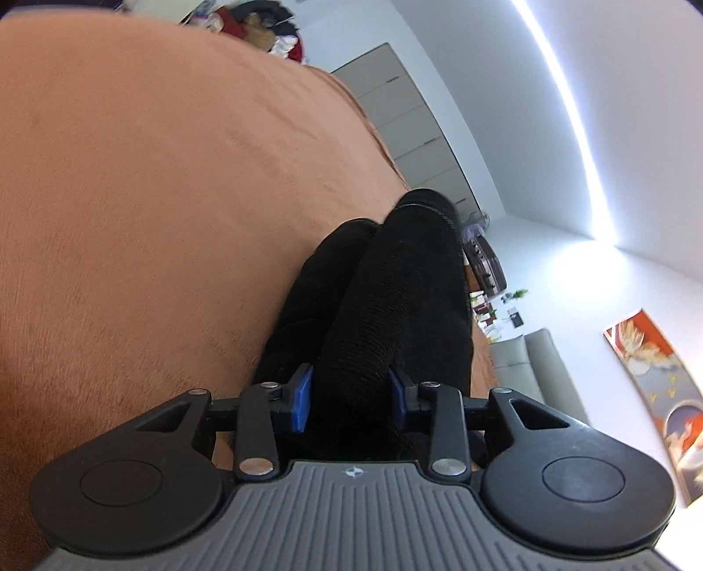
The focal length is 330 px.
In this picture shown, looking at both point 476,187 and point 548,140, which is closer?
point 548,140

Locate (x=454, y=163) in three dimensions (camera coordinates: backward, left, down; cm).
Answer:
(-359.3, -116.8, -146.2)

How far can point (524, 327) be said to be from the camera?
2.372 metres

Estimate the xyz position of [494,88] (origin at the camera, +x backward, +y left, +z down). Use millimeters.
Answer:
(-2496, -1299, -1874)

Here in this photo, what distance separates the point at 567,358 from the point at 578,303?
55.3 centimetres

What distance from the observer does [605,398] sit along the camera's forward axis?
1528mm

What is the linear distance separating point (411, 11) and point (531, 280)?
3026mm

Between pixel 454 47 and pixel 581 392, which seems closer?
pixel 581 392

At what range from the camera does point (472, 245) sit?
9.898 feet

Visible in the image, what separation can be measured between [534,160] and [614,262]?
125.1cm

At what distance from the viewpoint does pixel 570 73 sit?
1610mm

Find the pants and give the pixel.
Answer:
[396, 299]

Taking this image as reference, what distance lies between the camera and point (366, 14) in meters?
2.726

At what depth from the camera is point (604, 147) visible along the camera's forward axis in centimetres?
179.3

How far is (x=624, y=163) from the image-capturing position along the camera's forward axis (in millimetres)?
1688

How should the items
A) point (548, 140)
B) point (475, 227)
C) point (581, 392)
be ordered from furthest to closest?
1. point (475, 227)
2. point (548, 140)
3. point (581, 392)

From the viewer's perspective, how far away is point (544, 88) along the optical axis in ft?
6.429

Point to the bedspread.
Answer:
(154, 198)

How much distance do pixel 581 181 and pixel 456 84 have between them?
1.686 meters
